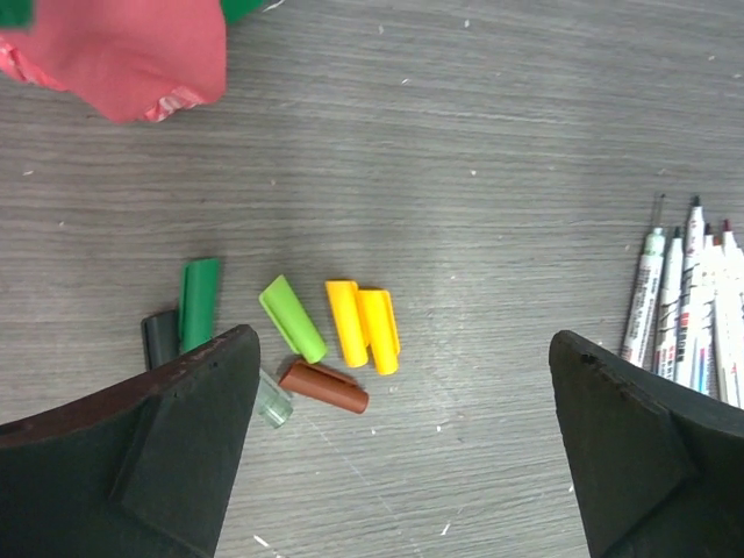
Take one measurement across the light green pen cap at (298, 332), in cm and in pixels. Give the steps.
True size ~ 4.0 cm
Opposite edges: (270, 286), (316, 362)
Size in pixels = sqrt((316 - 270)**2 + (362 - 286)**2) = 89 px
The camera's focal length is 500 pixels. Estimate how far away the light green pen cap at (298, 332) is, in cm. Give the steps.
Distance = focal length * true size / size in pixels = 500 * 4.0 / 89 = 22.5 cm
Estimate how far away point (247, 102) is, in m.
0.214
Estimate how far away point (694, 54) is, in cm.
28.0
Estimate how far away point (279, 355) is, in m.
0.228
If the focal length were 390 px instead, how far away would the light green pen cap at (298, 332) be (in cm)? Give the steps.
Distance = focal length * true size / size in pixels = 390 * 4.0 / 89 = 17.5 cm
